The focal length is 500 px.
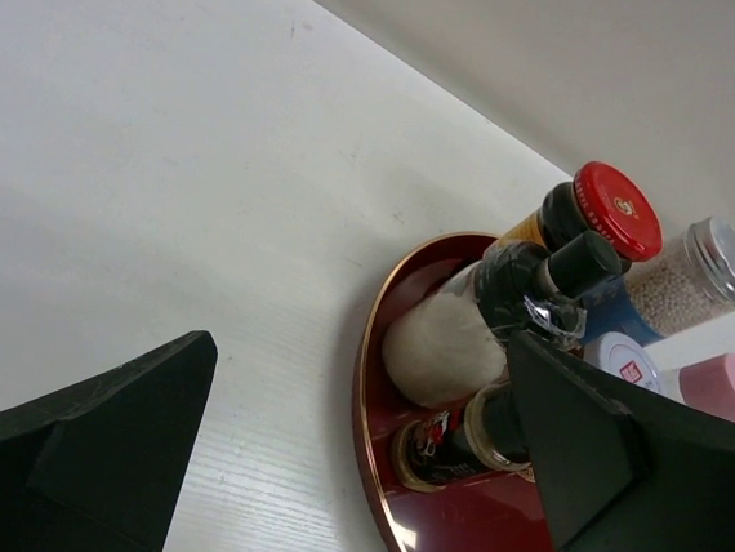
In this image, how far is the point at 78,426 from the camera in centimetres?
8.3

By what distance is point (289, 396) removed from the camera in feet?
0.899

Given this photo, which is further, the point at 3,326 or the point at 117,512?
the point at 3,326

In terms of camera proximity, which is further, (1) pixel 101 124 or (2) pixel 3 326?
(1) pixel 101 124

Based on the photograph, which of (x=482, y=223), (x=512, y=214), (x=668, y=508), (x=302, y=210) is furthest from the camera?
(x=512, y=214)

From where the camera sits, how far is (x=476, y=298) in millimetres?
250

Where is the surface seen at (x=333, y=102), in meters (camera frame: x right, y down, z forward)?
(-0.028, -0.144, 0.420)

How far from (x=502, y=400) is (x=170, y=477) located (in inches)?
5.83

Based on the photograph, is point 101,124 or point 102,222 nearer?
point 102,222

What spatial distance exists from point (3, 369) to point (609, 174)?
0.324 meters

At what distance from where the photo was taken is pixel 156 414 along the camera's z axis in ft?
0.366

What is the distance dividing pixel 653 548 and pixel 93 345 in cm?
23.6

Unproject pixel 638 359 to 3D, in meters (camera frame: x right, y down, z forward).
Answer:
(0.161, 0.049, 0.292)

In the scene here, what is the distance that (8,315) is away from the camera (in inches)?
8.79

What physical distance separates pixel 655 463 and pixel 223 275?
25.2cm

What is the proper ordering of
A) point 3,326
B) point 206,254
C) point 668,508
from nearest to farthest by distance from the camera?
1. point 668,508
2. point 3,326
3. point 206,254

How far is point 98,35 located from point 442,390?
0.311 metres

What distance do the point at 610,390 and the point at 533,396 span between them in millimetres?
33

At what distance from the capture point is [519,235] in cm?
31.7

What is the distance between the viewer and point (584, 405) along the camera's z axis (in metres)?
0.095

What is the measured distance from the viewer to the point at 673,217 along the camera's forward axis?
66.2 centimetres

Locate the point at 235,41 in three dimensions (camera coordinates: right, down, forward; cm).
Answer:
(-10.2, -18.1, 39.2)

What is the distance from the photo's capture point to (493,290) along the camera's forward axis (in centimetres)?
24.3
